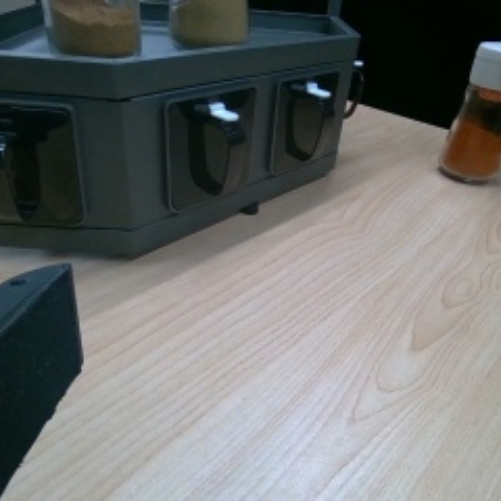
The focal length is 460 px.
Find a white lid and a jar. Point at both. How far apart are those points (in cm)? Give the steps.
White lid: at (493, 78), depth ≈ 44.2 cm
Jar: at (94, 26), depth ≈ 27.2 cm
Gap across the image ≈ 33.6 cm
Depth gap = 44.2 − 27.2 = 17.0 cm
Straight-line distance = √(gap across the image² + depth gap²) = √(33.6² + 17.0²) = 37.7 cm
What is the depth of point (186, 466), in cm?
20.0
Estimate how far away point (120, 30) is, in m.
0.277
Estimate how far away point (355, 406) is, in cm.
23.5
